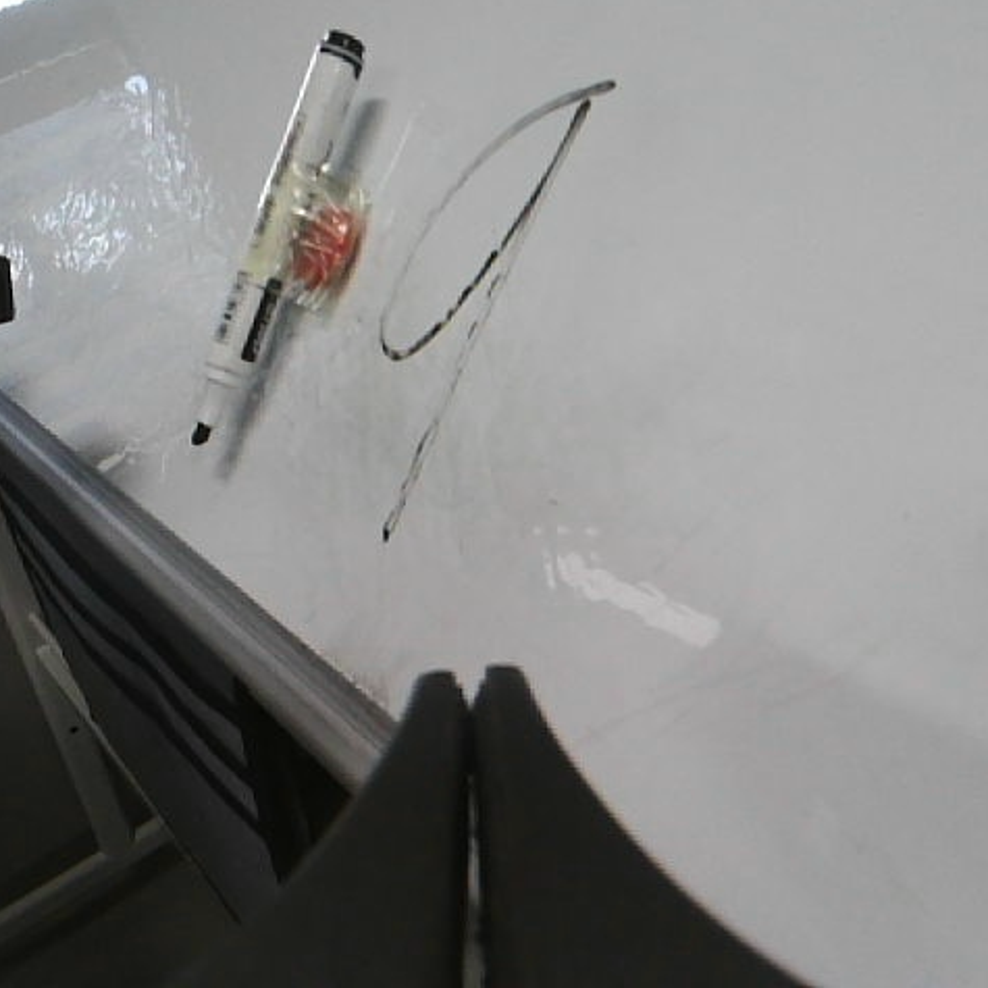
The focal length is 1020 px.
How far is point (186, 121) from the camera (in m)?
0.446
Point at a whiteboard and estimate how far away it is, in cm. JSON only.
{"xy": [770, 479], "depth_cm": 21.3}
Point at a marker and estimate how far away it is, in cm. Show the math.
Location: (279, 271)
Endpoints: (253, 232), (348, 264)
Apparent size = sqrt((348 - 253)**2 + (264 - 232)**2) = 100 px
Physical size ~ 3.1 cm
Distance = focal length * physical size / apparent size = 1020 * 3.1 / 100 = 31.6 cm
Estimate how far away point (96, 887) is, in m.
1.254
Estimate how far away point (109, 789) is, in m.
1.189
